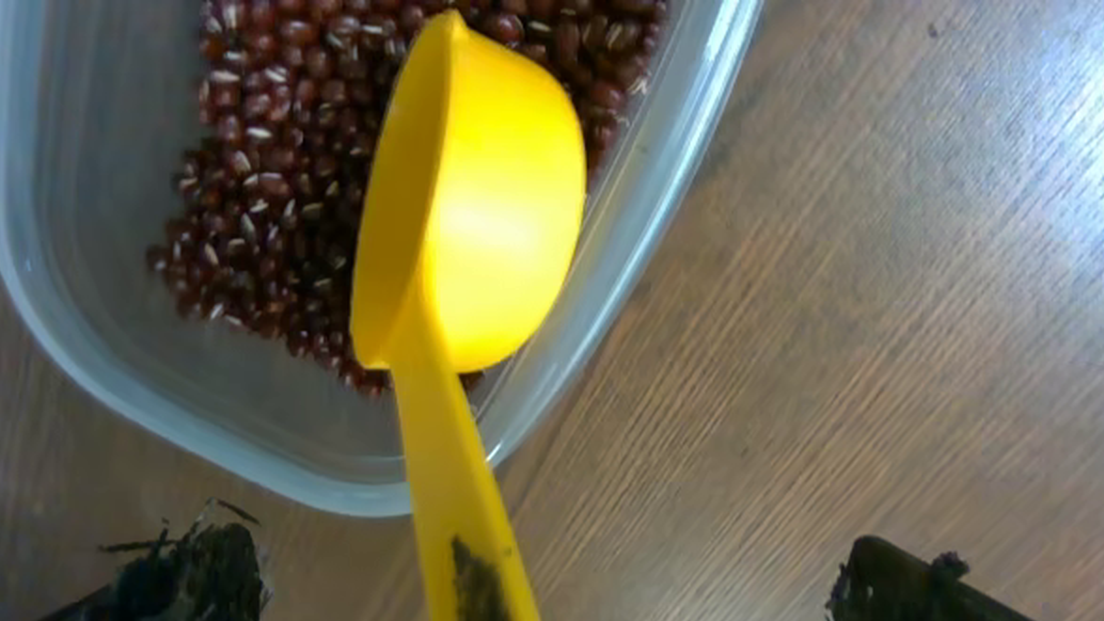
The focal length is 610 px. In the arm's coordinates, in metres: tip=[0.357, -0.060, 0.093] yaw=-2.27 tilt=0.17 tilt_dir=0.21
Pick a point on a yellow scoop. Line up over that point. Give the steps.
Yellow scoop: at (471, 224)
Where the gripper would land: (601, 347)
Gap right in the picture ≈ -0.013 m
Gap up in the picture ≈ 0.050 m
Picture right, in the arm's axes = (cos(yaw), sin(yaw)) = (cos(-2.27), sin(-2.27)) = (-0.644, -0.765)
Picture up, in the arm's axes = (-sin(yaw), cos(yaw)) = (0.765, -0.644)
Move = gap right × picture right + gap up × picture up = -0.013 × (-0.644, -0.765) + 0.050 × (0.765, -0.644) = (0.047, -0.022) m
Target = tip + move = (0.357, -0.060) + (0.047, -0.022) = (0.404, -0.082) m
Distance to move = √(0.047² + (-0.022)²) = 0.052 m
Lined up before moving (within 0.02 m)? 0.052 ≥ 0.02, so no
